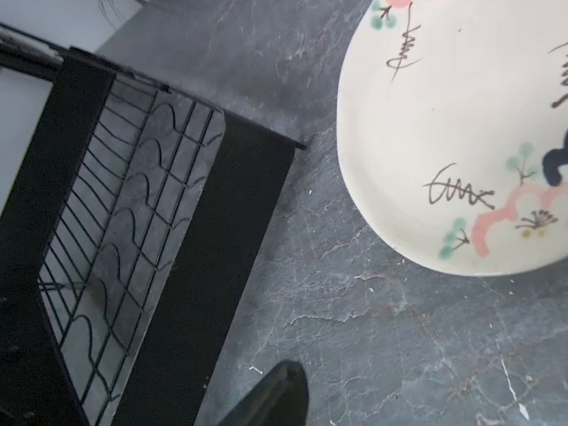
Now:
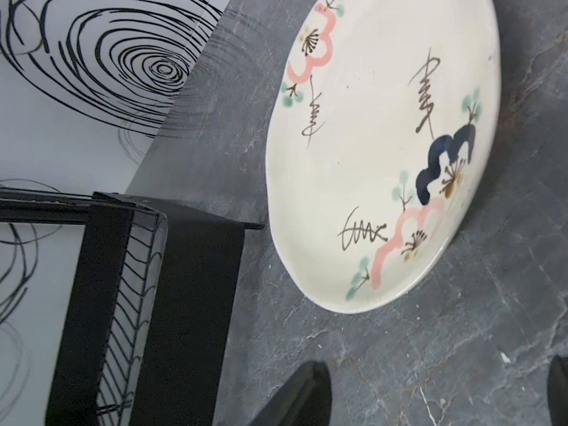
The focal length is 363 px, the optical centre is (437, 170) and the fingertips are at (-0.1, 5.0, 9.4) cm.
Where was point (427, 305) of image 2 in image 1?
[525, 283]
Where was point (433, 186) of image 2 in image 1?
out of view
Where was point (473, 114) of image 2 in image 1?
out of view
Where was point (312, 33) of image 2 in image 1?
out of view
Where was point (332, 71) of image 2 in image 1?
[440, 5]
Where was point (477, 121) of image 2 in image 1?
out of view
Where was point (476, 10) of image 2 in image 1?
out of view
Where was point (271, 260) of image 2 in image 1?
[312, 186]
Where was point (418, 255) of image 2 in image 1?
[544, 236]
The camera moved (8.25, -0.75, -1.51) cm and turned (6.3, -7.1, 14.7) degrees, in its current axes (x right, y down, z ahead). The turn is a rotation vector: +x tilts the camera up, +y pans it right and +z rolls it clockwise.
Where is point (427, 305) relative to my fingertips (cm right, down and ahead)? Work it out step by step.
Match in image 1: (525, 283)
Lens distortion: small
Without the rotation = (525, 283) rotated by (-6.3, 7.1, -14.7) degrees = (612, 300)
Shift in x = 612 − 427 = 185 px
Pixels from centre = 612 − 437 = 175 px
Depth = (focal length × move right − pixels from centre × move ahead) / shift = (363 × 8.25 − 175 × (-1.51)) / 185 = (2994.75 − (-264.25)) / 185 = 3259 / 185 = 17.6 cm
Right of the camera ≈ -0.5 cm
Down from the camera ≈ 6.1 cm
Offset = (right, down, depth) − fingertips = (-0.5, 6.1, 17.6) − (-0.1, 5.0, 9.4) = (-0.4, 1.1, 8.2) cm
Between the fingers? no
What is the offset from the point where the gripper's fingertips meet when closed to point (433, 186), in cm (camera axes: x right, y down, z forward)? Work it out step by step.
Match in image 1: out of view, so can't triangulate
Depth by eye ≈ 17.6 cm
Right of the camera = (x − centre x) × depth / focal length = (433 − 437) × 17.6 / 363 = -0.2 cm
Down from the camera = (y − centre y) × depth / focal length = (186 − 170) × 17.6 / 363 = 0.8 cm
Offset = (right, down, depth) − fingertips = (-0.2, 0.8, 17.6) − (-0.1, 5.0, 9.4) = (-0.1, -4.2, 8.2) cm
Between the fingers? no
